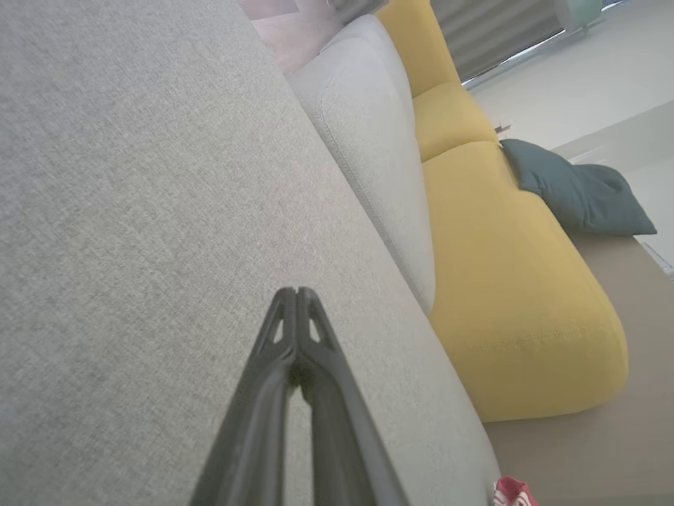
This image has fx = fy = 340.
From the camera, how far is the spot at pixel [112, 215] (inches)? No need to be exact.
5 in
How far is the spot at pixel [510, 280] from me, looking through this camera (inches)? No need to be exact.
34 in
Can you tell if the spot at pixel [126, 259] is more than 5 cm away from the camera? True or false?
true
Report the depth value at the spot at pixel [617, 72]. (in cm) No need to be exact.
213 cm
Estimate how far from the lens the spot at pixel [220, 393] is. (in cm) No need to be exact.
15 cm
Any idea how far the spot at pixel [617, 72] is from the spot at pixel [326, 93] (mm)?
2331 mm
